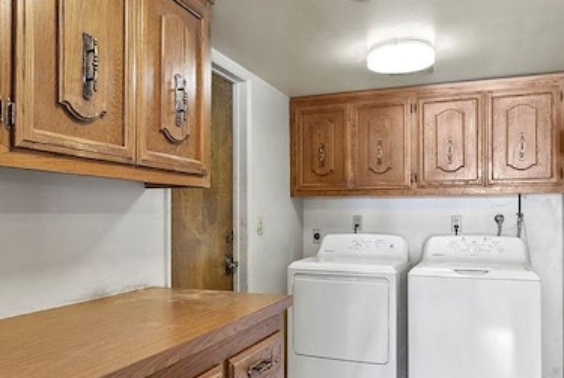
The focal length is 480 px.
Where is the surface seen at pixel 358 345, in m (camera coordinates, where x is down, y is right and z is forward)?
(0.97, 0.47, 2.86)

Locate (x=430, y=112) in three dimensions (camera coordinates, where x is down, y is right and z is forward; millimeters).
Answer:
(-508, 1008, 3286)

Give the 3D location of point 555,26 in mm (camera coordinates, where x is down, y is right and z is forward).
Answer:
(-759, 1296, 2333)

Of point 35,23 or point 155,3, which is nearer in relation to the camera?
point 35,23

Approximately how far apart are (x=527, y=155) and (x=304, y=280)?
1627mm

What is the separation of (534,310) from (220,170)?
1933mm

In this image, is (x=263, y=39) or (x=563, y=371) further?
(x=563, y=371)

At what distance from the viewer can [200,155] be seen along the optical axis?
190cm

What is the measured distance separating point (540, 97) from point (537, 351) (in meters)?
1.58

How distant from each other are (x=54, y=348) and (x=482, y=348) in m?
2.29

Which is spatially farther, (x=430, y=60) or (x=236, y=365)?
(x=430, y=60)

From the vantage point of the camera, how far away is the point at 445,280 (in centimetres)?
271

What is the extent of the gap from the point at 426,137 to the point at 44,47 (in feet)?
8.48

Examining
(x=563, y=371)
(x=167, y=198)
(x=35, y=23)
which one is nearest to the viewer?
(x=35, y=23)

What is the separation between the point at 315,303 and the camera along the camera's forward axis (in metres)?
3.00

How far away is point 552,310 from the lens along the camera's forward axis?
3.23m

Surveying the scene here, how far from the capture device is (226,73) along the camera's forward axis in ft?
9.42

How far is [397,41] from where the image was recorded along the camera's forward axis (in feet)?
8.20

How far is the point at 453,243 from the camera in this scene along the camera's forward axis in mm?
3297

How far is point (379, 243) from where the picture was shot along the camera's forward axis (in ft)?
11.3

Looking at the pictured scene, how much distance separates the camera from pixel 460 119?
3215mm

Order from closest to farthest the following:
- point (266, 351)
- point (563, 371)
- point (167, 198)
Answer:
point (266, 351), point (167, 198), point (563, 371)

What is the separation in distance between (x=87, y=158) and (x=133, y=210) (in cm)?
65
